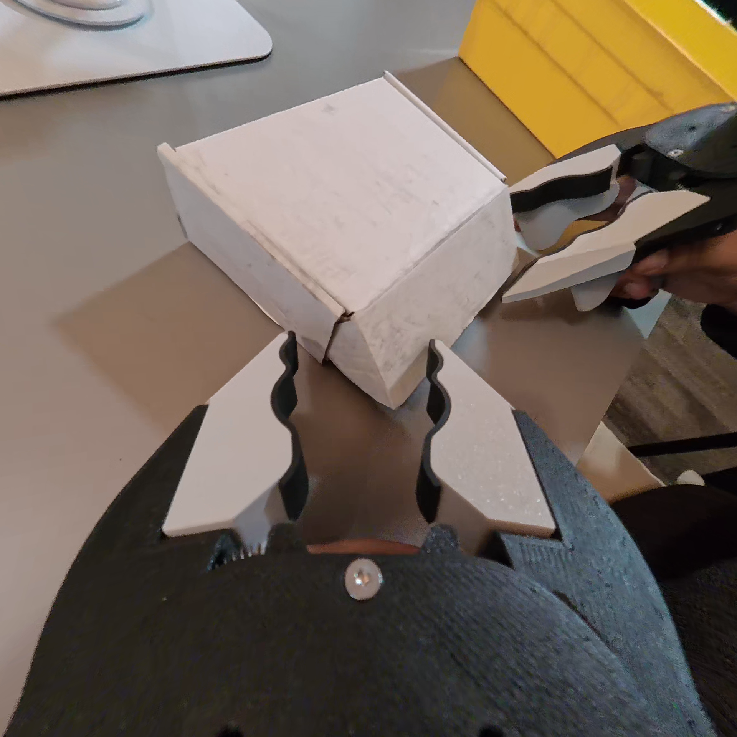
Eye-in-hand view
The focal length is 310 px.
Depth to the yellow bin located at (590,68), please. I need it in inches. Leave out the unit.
10.7
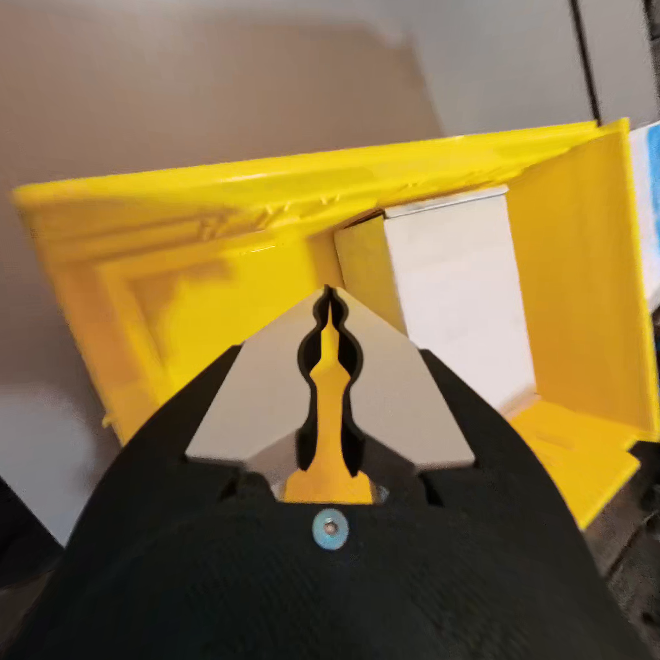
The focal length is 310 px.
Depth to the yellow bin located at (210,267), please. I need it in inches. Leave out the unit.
6.9
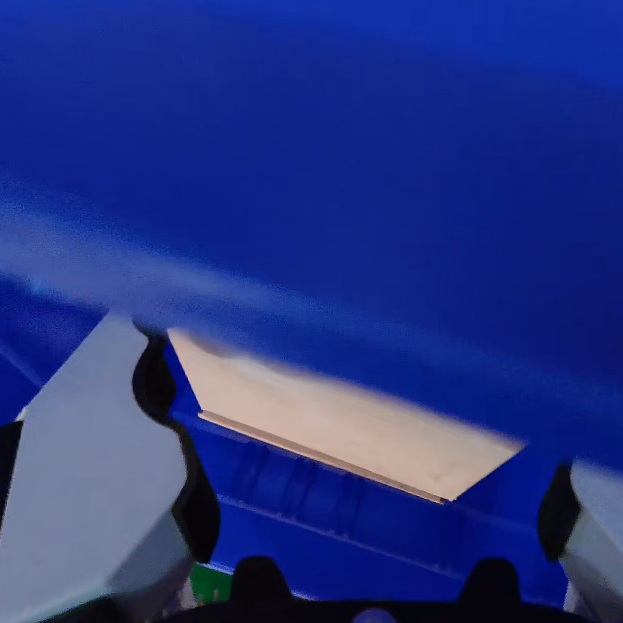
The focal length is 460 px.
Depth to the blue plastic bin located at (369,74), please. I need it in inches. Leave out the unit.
2.1
